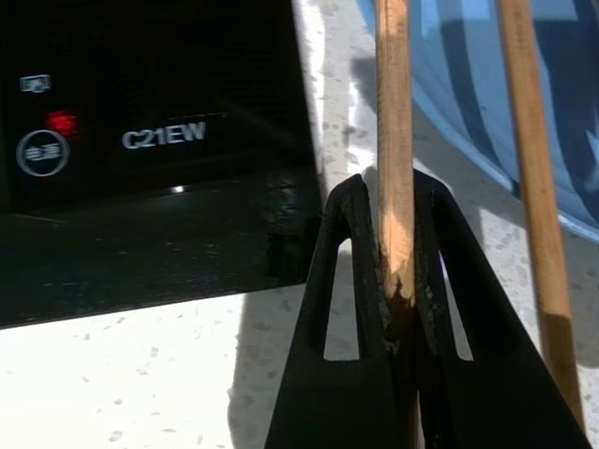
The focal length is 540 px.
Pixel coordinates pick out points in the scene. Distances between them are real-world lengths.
How far is it from the spot at 168,33 over to the spot at 56,120? Reply in plain English. -> The Euclidean distance from the spot at 168,33 to the spot at 56,120 measures 38 millimetres.
How far is the spot at 110,349 from me, looking through this camera? Reply in plain English. -> The camera depth at the spot at 110,349 is 155 millimetres.
From the camera, how far is the spot at 56,120? Reply in plain English. -> Seen from the camera, the spot at 56,120 lies at a depth of 150 millimetres.
camera to the spot at 38,58 distance pls
Reply in plain English. -> The camera sees the spot at 38,58 at a depth of 153 millimetres.
Quick one: depth of the spot at 168,33? Reply in plain English. -> Measured from the camera, the spot at 168,33 is 152 millimetres away.
